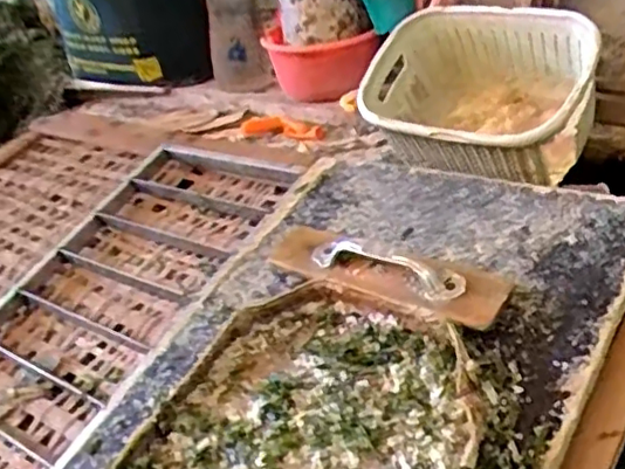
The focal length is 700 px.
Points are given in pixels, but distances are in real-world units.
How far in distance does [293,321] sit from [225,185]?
32.1 cm

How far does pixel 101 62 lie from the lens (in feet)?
3.886

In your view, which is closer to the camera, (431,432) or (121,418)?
(431,432)

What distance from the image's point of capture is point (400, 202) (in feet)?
2.206

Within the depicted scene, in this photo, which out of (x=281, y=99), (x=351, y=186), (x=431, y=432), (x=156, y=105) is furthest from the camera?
(x=156, y=105)

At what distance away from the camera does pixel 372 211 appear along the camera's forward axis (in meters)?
0.677

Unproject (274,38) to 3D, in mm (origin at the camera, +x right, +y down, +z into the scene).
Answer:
(-59, -306, 1093)

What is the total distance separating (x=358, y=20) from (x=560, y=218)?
500 millimetres

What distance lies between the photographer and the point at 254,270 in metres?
0.666

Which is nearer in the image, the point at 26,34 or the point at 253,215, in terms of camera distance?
the point at 253,215

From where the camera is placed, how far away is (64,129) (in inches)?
43.11

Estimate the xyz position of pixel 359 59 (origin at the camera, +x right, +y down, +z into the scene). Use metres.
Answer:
(0.069, -0.255, 1.021)

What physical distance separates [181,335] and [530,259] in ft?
1.027

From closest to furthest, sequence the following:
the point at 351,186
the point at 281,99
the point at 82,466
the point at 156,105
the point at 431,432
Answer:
the point at 431,432
the point at 82,466
the point at 351,186
the point at 281,99
the point at 156,105

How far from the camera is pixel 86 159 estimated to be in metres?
1.018

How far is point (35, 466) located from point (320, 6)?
0.663 meters

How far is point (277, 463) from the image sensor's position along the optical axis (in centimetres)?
49.2

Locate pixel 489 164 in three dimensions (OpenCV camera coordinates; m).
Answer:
(0.184, -0.073, 0.727)

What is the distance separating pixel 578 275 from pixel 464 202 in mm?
136

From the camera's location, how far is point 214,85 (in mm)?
1154

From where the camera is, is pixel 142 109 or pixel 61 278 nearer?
pixel 61 278

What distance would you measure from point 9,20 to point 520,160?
1.161 meters

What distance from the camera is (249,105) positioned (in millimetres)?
1107
